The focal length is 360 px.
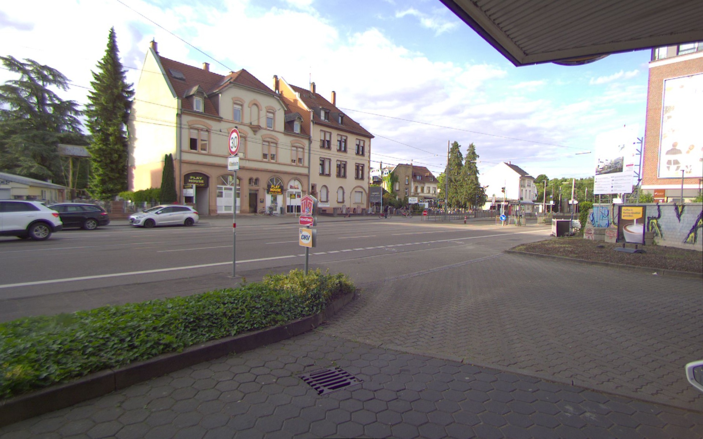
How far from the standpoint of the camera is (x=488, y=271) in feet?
30.9

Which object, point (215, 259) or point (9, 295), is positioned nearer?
point (9, 295)

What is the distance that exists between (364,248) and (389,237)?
4.37m

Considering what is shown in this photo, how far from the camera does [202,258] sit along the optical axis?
35.7 ft

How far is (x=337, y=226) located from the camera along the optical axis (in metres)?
24.5

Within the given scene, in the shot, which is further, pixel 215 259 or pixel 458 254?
pixel 458 254

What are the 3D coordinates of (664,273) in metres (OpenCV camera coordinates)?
(7.14, 1.14, 8.29)

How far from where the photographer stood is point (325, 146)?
46572 millimetres

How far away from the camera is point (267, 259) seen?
11248mm

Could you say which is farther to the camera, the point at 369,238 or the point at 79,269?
the point at 369,238

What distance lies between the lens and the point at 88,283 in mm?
7628

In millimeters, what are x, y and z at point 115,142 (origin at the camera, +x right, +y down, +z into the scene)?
(-25758, -8239, 38914)

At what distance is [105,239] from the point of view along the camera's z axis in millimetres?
14318

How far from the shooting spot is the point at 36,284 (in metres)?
7.34

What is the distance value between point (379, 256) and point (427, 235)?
889 centimetres

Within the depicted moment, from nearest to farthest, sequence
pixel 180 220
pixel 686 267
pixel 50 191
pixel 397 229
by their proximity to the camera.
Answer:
pixel 686 267, pixel 397 229, pixel 180 220, pixel 50 191

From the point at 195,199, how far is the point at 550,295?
3638cm

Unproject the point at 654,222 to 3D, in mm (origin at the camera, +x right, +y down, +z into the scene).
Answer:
(13441, 38, 16152)

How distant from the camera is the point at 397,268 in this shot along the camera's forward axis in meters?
10.1

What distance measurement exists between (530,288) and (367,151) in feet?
156

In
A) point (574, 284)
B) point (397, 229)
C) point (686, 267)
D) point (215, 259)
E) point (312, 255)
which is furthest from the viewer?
point (397, 229)

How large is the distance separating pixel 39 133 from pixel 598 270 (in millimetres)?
80258

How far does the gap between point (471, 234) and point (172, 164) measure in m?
26.4
